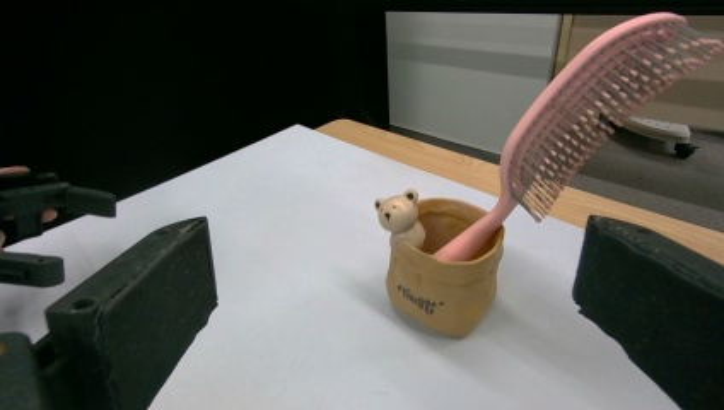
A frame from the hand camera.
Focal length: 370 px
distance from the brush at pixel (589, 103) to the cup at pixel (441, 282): 13.4 centimeters
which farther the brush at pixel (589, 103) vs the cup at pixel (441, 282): The cup
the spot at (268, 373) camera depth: 26.7 centimeters
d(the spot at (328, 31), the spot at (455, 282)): 149.8 centimeters
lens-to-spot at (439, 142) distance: 171.6 centimeters
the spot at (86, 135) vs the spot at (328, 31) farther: The spot at (328, 31)
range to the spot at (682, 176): 144.3 centimeters
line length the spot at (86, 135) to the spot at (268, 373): 103.8 centimeters
